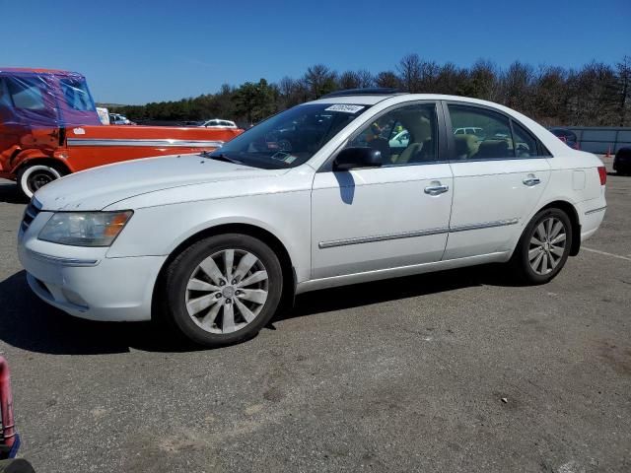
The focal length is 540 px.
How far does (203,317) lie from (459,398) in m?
1.57

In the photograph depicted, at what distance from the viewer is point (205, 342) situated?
11.0 feet

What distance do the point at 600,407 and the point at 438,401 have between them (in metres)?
0.87

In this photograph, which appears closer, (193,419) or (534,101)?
(193,419)

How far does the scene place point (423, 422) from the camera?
8.82 feet

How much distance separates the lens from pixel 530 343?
3666 mm

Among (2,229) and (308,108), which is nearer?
(308,108)

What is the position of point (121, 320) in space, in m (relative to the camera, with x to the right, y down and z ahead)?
(-1.13, 0.49, 3.17)

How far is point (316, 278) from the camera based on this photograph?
12.2 feet

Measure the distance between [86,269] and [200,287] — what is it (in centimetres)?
65

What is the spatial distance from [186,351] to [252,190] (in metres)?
1.08

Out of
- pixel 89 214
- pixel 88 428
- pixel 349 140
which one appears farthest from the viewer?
pixel 349 140

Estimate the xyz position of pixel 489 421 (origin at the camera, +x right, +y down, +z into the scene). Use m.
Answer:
(0.87, 0.93, 2.71)

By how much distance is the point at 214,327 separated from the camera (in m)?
3.38

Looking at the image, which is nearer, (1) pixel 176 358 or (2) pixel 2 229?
(1) pixel 176 358

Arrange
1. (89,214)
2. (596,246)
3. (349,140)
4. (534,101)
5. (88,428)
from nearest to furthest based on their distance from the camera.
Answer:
(88,428) → (89,214) → (349,140) → (596,246) → (534,101)

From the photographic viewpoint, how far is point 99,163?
358 inches

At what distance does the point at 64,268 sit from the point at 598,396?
3064mm

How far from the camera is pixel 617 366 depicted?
133 inches

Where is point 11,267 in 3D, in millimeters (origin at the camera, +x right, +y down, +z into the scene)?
(-2791, 285, 4977)

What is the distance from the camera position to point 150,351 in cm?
337

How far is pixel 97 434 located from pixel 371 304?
235 cm

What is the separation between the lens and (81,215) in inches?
122
